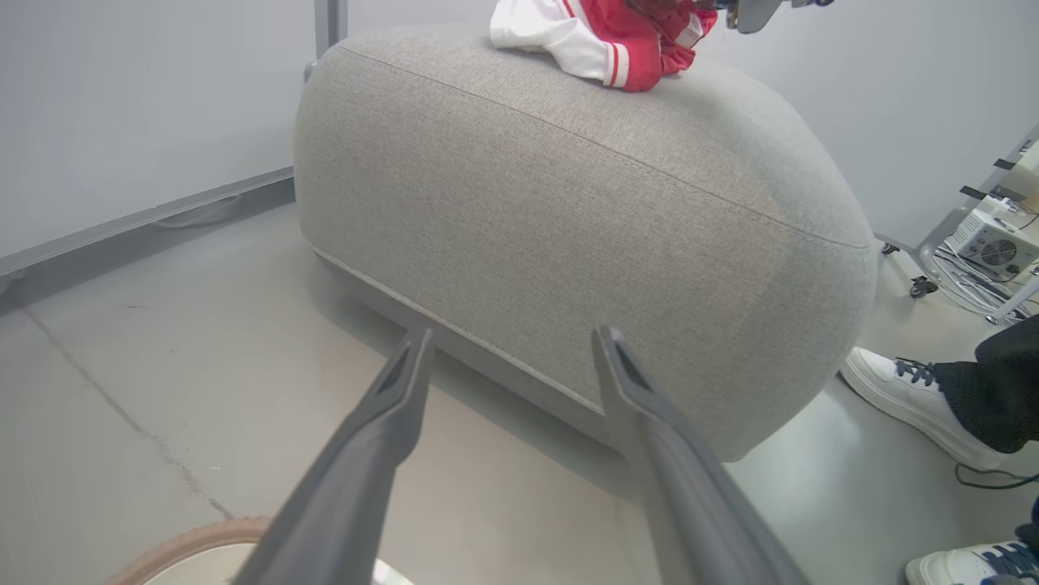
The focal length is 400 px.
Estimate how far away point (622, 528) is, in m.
0.40
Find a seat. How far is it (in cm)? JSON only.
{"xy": [568, 227], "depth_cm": 29.8}
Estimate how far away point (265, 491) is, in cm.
34.6
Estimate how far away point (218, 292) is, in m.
0.50
